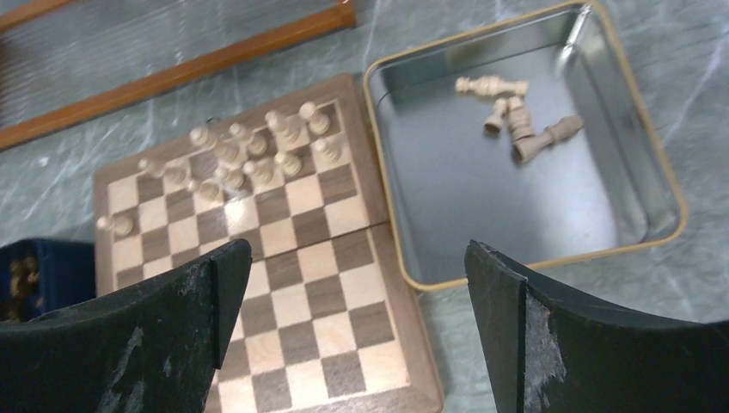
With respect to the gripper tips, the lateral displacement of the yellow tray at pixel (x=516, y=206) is 5 inches right.
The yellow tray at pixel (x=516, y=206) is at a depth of 12 inches.
